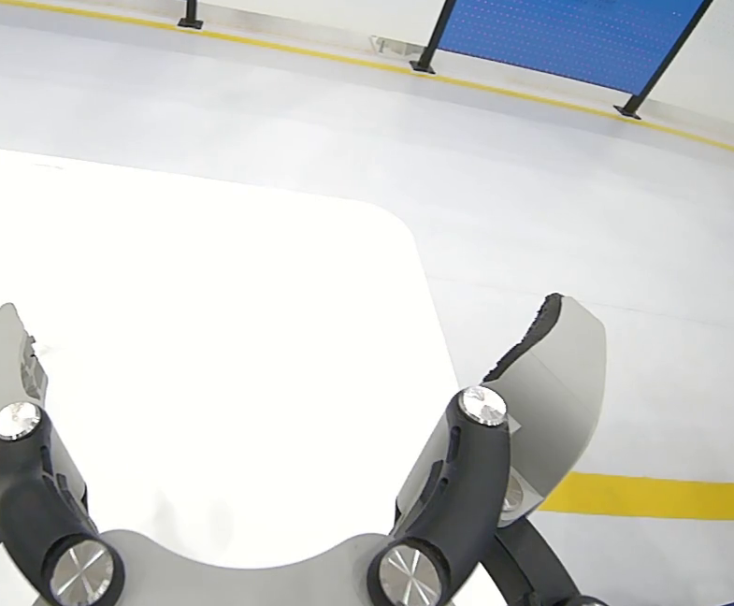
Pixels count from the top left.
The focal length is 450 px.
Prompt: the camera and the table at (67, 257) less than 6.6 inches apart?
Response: No.

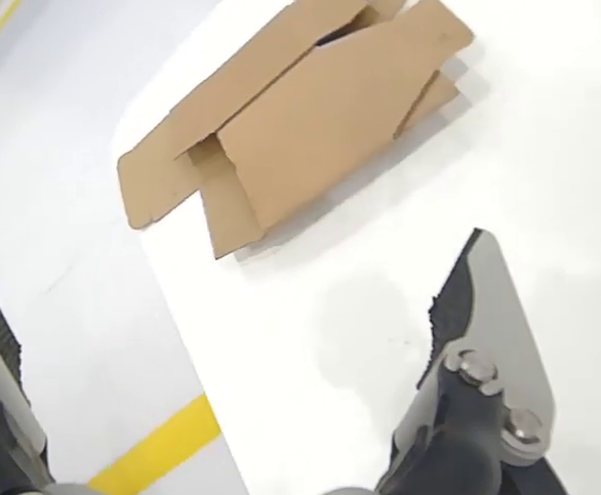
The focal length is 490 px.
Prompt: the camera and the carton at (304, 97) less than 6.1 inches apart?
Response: No.

